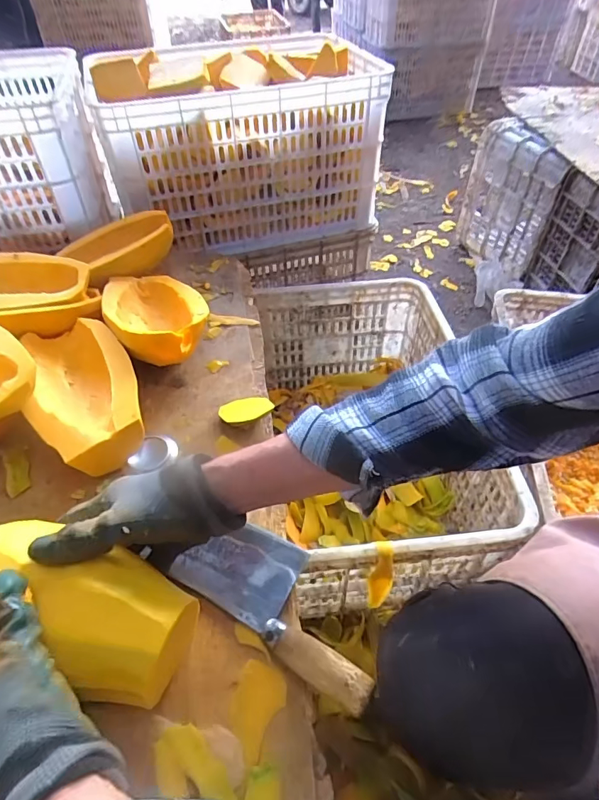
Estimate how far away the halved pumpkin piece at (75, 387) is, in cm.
55.2
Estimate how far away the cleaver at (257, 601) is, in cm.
41.8
